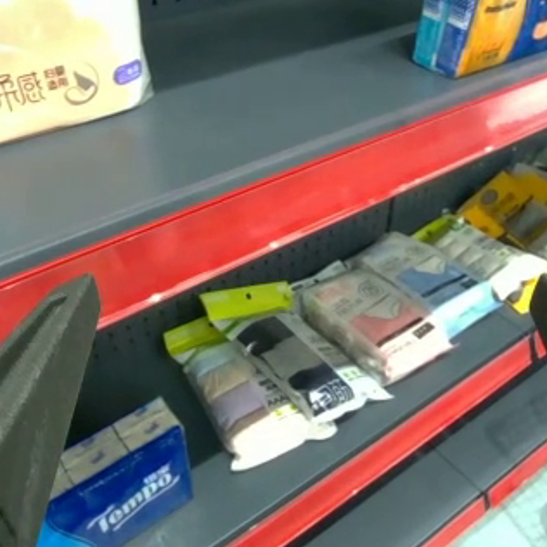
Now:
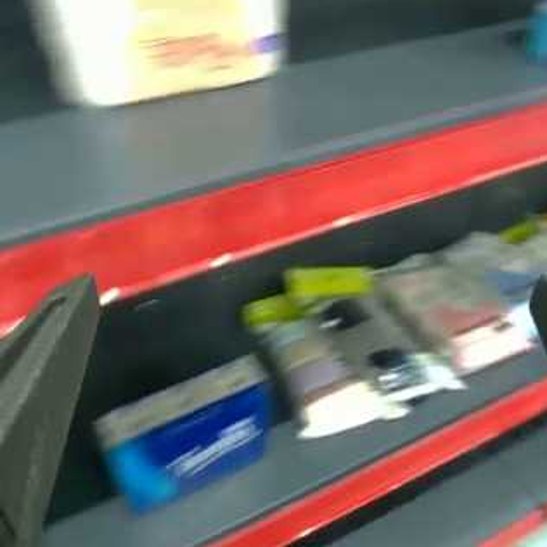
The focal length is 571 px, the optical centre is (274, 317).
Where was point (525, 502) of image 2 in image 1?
[468, 492]
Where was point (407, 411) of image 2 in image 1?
[337, 429]
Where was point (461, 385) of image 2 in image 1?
[388, 395]
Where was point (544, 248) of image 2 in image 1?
[457, 244]
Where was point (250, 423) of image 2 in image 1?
[172, 468]
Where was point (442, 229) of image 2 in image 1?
[355, 235]
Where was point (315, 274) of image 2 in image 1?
[232, 294]
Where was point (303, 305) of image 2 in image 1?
[223, 328]
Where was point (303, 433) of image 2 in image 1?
[235, 465]
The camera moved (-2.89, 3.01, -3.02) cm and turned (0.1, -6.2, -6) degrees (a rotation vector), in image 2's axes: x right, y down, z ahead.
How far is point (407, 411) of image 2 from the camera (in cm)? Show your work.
In image 1: (337, 429)
Lens distortion: small
Without the rotation = (337, 429) rotated by (-0.1, 6.2, 6) degrees = (388, 441)
Shift in y = 441 - 411 = 30 px
Pixels from centre = 441 - 317 = 124 px
Depth = (focal length · move down - pixels from centre · move ahead) / shift = (571 · 3.01 - 124 · (-3.02)) / 30 = (1718.71 - (-374.48)) / 30 = 2093.19 / 30 = 69.8 cm
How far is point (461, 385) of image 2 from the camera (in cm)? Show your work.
In image 1: (388, 395)
Lens distortion: small
Without the rotation = (388, 395) rotated by (-0.1, 6.2, 6) degrees = (445, 413)
Shift in y = 413 - 385 = 28 px
Pixels from centre = 413 - 317 = 96 px
Depth = (focal length · move down - pixels from centre · move ahead) / shift = (571 · 3.01 - 96 · (-3.02)) / 28 = (1718.71 - (-289.92)) / 28 = 2008.63 / 28 = 71.7 cm
